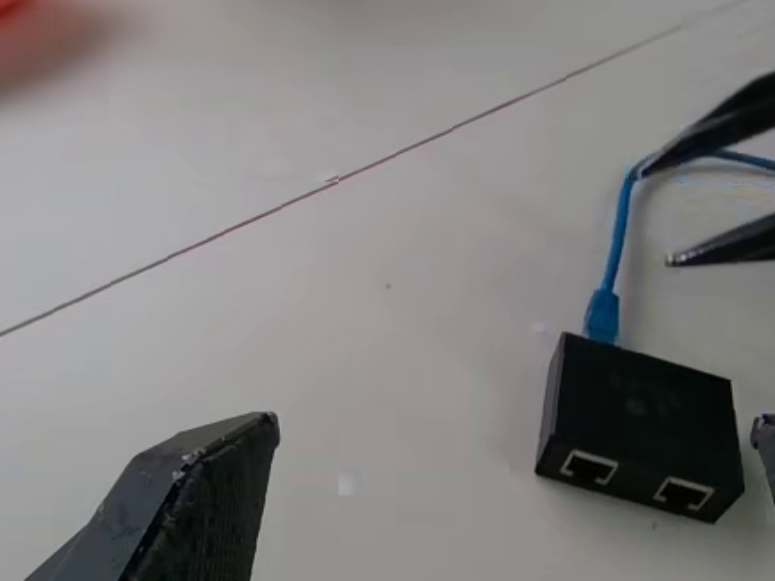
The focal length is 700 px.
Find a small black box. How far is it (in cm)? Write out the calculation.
Location: (636, 426)
Opposite edges: (545, 401), (740, 456)
Size in pixels = √((740 − 545)² + (456 − 401)²) = 203 px
True size ≈ 5.7 cm
Depth = focal length × true size ÷ size in pixels = 700 × 5.7 ÷ 203 = 19.7 cm
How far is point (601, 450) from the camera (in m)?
0.187
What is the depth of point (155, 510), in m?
0.068
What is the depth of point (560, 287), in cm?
24.7
